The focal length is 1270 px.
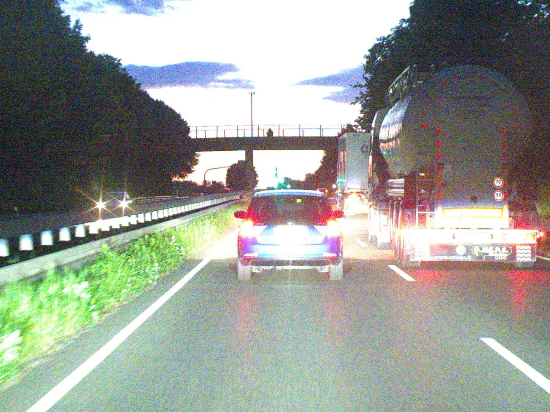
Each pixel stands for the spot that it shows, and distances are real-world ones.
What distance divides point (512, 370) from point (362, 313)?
4.66 m

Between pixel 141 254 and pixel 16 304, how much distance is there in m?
9.48

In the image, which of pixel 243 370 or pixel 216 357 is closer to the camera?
pixel 243 370

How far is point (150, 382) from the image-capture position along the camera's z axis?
9780mm

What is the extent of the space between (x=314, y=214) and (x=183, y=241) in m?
6.17

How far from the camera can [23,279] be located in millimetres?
12873

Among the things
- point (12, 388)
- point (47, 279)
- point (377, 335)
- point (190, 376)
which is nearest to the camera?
point (12, 388)

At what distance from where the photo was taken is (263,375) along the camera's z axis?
10176mm

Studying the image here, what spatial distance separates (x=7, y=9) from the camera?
181ft

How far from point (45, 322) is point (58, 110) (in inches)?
2363

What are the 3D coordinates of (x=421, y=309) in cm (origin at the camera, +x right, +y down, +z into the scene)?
(180, 127, 1569)

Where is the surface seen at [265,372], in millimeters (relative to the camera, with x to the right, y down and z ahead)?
(-73, 1347, 10397)

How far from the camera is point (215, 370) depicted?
10.4 metres

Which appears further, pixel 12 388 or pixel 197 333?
pixel 197 333

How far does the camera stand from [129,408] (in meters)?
8.67

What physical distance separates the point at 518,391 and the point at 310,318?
5.28 m

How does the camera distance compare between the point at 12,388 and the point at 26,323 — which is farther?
the point at 26,323

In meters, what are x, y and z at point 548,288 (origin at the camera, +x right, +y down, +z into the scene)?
(4.06, 1.22, 18.81)

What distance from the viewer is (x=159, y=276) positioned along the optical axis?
63.6 feet

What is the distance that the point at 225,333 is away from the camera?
13.1 metres

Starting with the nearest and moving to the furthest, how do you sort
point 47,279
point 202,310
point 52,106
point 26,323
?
point 26,323 < point 47,279 < point 202,310 < point 52,106

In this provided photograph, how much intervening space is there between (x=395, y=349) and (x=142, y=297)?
19.0 ft

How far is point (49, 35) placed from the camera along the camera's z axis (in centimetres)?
5810
